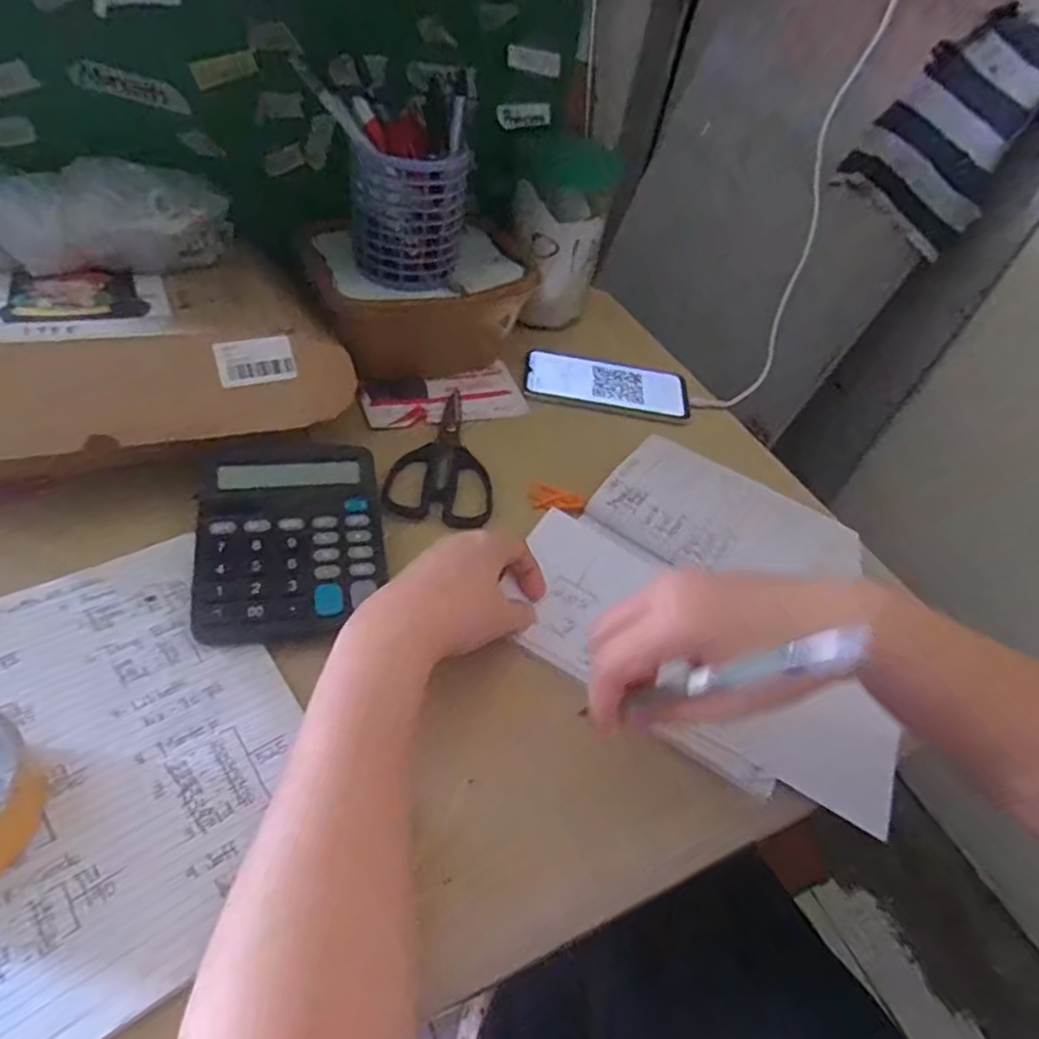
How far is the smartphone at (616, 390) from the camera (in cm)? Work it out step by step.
Opposite edges: (524, 371), (689, 400)
True span parallel to the image plane ≈ 16.3 cm
Apparent span = √((689 − 524)² + (400 − 371)²) = 168 px
Focal length ≈ 680 px
Distance from the camera = focal length × true span / apparent span = 680 × 16.3 / 168 = 66.0 cm
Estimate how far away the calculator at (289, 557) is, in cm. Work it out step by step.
Opposite edges: (288, 444), (288, 644)
True span parallel to the image plane ≈ 13.4 cm
Apparent span = 644 − 444 = 200 px
Distance from the camera = focal length × true span / apparent span = 680 × 13.4 / 200 = 45.6 cm
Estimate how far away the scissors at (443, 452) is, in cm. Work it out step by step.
Opposite edges: (455, 391), (454, 529)
True span parallel to the image plane ≈ 11.4 cm
Apparent span = √((455 − 454)² + (529 − 391)²) = 138 px
Distance from the camera = focal length × true span / apparent span = 680 × 11.4 / 138 = 56.2 cm
